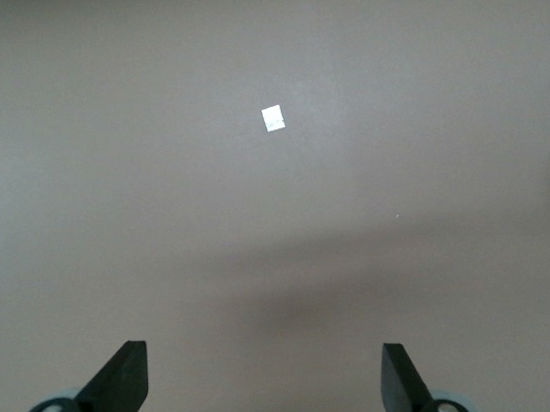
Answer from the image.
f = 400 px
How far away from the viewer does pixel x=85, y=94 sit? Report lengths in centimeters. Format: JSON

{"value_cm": 54.3}

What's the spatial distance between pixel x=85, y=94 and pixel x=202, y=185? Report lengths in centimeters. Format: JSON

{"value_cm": 19.9}

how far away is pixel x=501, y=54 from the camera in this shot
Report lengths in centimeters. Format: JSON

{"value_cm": 49.0}

